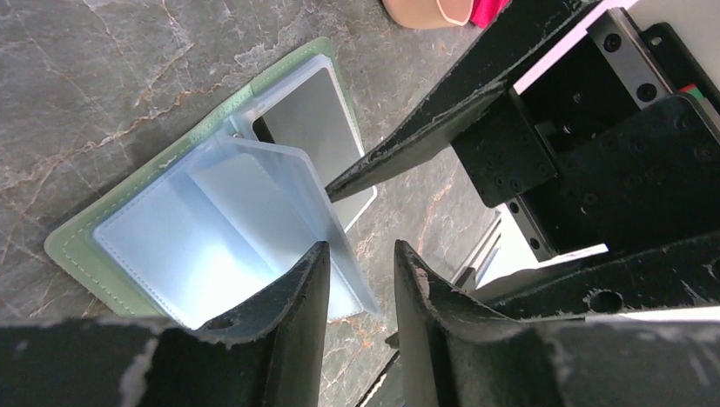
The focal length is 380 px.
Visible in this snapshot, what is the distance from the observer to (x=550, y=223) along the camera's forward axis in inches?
6.27

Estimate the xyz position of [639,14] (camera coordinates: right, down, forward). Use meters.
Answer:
(0.091, -0.062, 0.120)

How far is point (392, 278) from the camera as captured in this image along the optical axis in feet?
1.051

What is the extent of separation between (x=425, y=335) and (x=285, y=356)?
2.5cm

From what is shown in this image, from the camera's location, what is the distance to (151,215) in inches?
5.15

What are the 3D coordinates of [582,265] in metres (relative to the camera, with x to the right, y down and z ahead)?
(0.074, 0.021, 0.122)

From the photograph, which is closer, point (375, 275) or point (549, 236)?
point (549, 236)

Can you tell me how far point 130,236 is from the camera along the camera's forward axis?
0.412 feet

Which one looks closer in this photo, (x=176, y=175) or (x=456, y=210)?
(x=176, y=175)

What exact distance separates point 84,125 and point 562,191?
0.174 m

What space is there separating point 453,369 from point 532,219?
13.2 centimetres

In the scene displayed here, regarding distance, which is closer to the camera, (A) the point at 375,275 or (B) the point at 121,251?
(B) the point at 121,251

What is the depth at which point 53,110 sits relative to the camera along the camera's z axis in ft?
0.371

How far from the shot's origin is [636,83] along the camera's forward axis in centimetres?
11.8

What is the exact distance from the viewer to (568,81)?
0.443 ft

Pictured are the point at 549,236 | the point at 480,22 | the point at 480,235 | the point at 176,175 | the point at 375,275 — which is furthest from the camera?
the point at 480,235

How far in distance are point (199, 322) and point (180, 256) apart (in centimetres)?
3.0

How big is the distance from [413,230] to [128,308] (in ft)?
0.842

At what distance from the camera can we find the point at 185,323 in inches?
5.83

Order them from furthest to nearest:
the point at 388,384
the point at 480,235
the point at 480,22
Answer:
the point at 480,235 > the point at 480,22 > the point at 388,384

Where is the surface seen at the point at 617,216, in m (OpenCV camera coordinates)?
(0.087, 0.004, 0.124)

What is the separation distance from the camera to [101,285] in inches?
4.91

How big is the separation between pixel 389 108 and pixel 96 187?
21.2 centimetres
